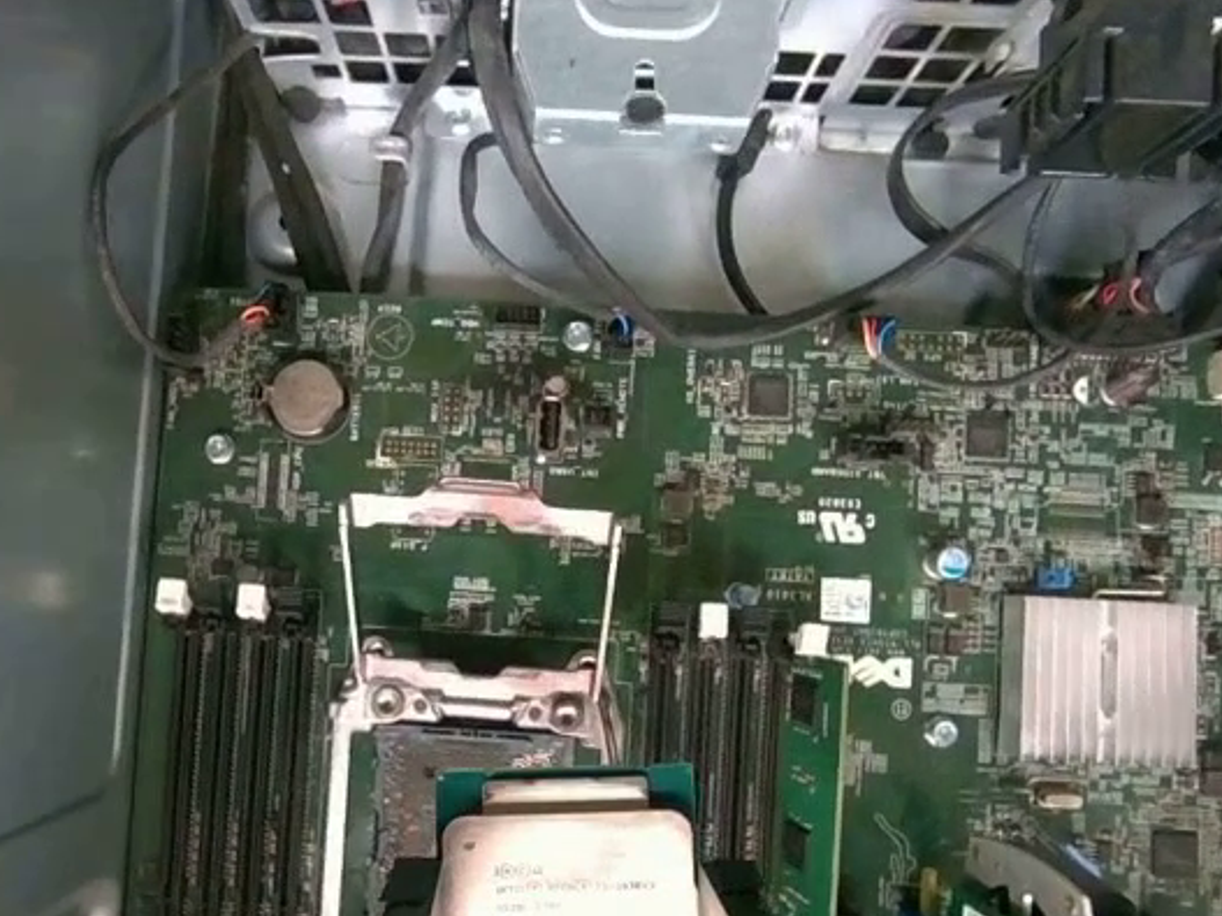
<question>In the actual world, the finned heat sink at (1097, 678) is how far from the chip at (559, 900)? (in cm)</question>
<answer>It's about 15.9 cm.</answer>
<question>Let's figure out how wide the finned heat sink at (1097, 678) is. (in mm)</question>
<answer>Around 47 mm, I'd say.</answer>
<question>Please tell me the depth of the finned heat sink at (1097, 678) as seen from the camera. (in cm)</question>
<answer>About 22.7 cm.</answer>
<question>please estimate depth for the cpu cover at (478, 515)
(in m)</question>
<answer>Estimated at 0.244 m.</answer>
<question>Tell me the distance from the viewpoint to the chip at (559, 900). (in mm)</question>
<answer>Depth: 152 mm.</answer>
